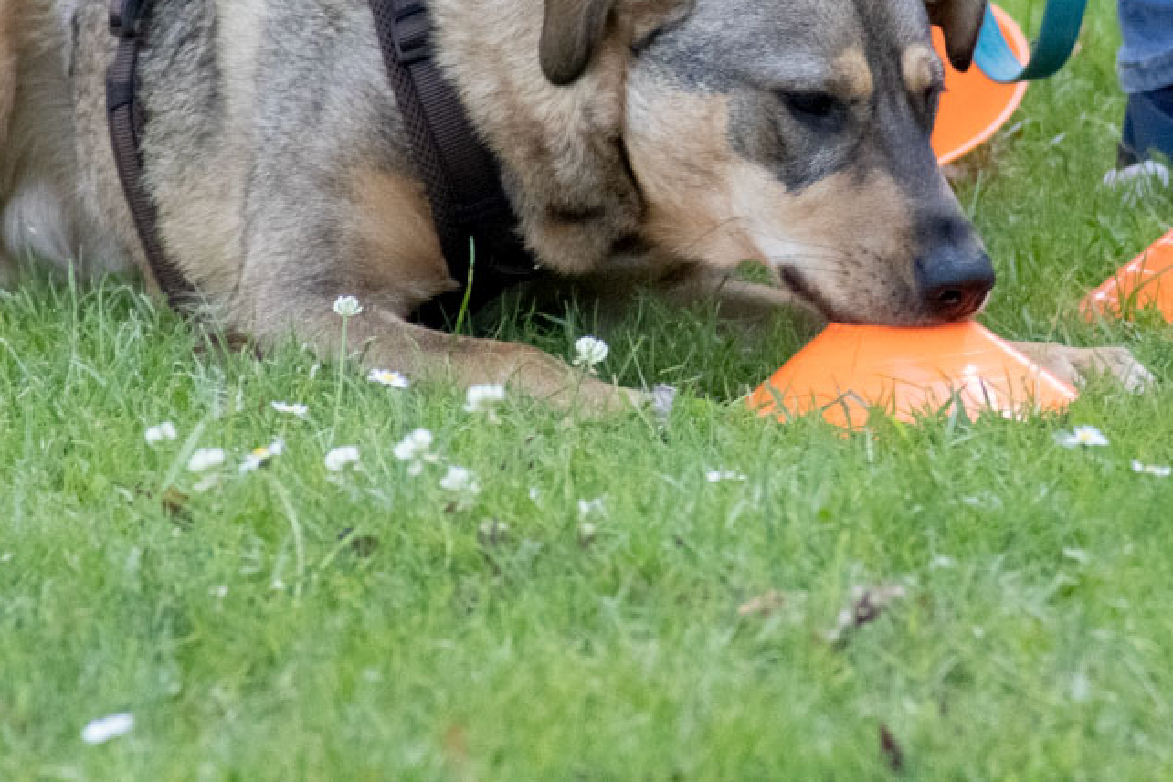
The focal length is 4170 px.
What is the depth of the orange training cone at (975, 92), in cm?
1010.2
